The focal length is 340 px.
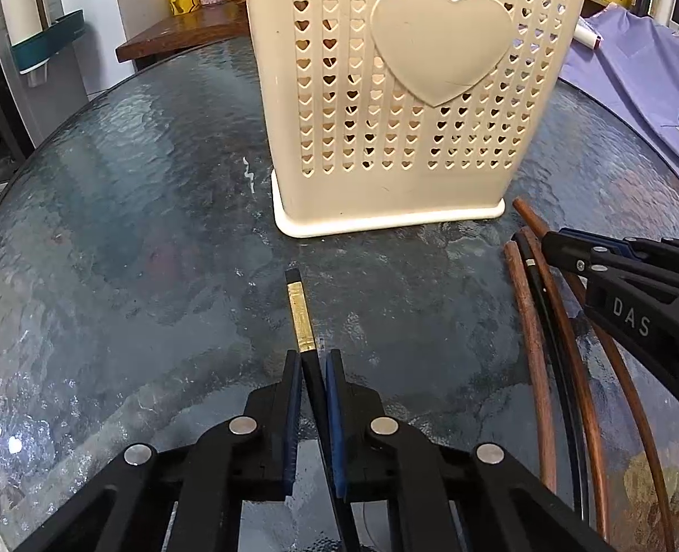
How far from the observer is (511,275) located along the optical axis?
16.1 centimetres

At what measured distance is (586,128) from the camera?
0.29 metres

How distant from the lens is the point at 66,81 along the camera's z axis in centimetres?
51.1

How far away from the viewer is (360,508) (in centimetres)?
10.0

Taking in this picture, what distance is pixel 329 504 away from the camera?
101 millimetres

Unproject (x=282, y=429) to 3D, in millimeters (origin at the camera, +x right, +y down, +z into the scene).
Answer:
(-14, 38, 79)

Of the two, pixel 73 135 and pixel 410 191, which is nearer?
pixel 410 191

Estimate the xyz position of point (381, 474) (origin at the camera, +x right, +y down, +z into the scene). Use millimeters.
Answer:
(10, 43, 66)

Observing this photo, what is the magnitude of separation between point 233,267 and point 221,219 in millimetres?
36

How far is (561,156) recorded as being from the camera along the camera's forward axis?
24.2cm

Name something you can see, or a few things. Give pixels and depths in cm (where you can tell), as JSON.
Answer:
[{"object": "gold band", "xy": [300, 316]}, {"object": "round glass table", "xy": [120, 243]}, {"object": "cream perforated utensil holder", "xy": [405, 86], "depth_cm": 11.2}]

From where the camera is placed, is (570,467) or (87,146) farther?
(87,146)

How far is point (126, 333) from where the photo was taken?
0.444 feet

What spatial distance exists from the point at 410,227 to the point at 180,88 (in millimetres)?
296

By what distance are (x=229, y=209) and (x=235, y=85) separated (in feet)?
0.64

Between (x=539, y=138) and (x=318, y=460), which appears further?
(x=539, y=138)

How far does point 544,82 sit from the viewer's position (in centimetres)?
11.4

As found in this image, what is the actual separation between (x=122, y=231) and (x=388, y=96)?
0.16 meters
